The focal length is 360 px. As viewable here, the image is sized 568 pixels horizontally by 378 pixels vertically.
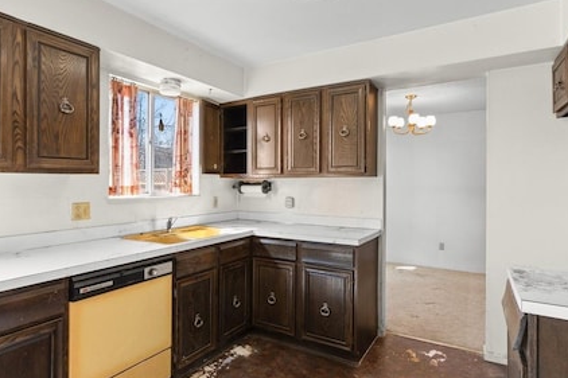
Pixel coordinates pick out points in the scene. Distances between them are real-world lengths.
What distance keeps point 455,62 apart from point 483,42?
0.21m

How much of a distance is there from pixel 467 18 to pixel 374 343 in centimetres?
264

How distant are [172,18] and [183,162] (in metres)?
1.37

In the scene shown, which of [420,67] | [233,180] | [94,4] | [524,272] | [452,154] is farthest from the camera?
[452,154]

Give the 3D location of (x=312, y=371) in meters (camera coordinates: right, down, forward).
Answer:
(0.21, 1.31, 2.69)

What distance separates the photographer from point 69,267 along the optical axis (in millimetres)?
1787

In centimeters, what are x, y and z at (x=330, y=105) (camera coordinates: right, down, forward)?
(40, -72, 309)

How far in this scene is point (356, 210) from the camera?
11.2 ft

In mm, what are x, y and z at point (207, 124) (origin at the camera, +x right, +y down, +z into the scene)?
(-776, -661, 3635)

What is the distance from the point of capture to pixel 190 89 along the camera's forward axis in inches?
128

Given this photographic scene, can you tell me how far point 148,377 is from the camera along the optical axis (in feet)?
7.41

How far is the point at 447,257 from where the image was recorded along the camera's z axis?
5.65 meters

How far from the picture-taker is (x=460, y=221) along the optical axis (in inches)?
219

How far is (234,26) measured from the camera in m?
2.61

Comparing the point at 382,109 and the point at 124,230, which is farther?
the point at 382,109

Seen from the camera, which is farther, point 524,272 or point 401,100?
point 401,100

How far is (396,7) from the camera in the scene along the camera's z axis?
7.65 feet

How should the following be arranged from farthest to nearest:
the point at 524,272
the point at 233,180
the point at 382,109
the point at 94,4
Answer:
the point at 233,180 > the point at 382,109 > the point at 94,4 > the point at 524,272

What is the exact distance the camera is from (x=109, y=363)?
2026 millimetres

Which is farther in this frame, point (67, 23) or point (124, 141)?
point (124, 141)

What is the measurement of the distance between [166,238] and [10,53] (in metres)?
1.55

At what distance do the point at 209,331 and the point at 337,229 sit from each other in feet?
4.47

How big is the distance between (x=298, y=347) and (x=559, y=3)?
3.03 m
